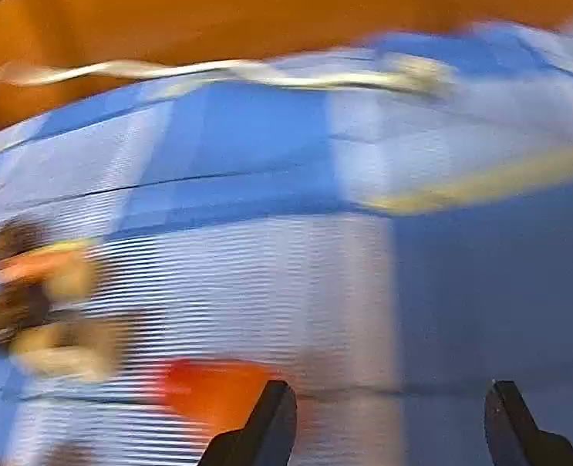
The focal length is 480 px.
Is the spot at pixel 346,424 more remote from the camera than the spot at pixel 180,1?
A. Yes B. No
B.
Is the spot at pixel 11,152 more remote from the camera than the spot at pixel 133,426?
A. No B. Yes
B.
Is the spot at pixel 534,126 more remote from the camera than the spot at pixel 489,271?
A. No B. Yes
B.
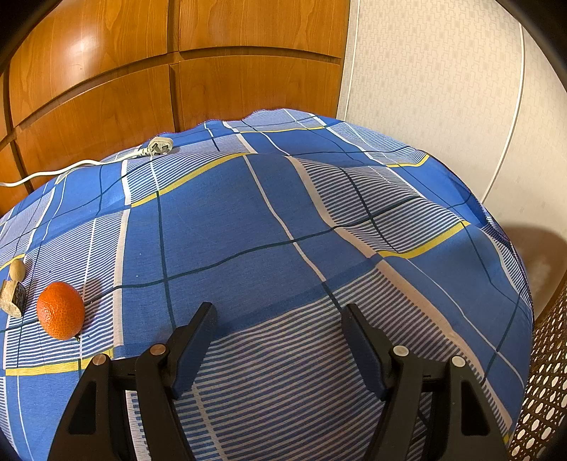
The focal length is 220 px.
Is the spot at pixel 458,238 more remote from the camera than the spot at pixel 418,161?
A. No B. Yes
A.
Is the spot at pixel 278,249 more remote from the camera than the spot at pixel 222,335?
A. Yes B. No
A.
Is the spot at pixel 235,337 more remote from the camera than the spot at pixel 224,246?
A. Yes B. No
B.
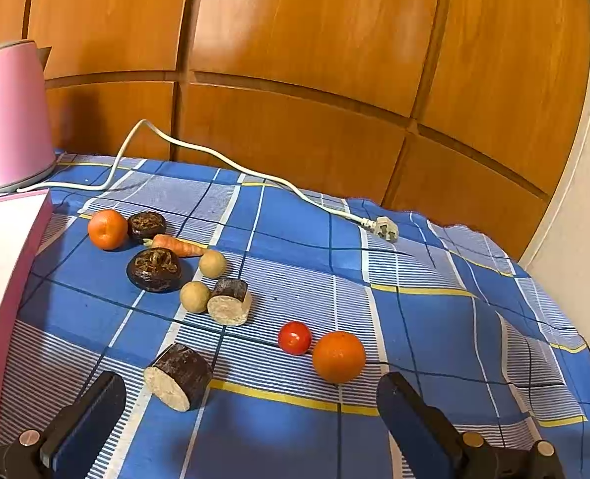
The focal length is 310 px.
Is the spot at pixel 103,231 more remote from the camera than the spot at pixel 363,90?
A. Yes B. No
B.
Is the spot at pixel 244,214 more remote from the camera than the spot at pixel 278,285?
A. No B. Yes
B.
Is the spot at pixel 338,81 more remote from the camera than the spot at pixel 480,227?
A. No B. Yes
A.
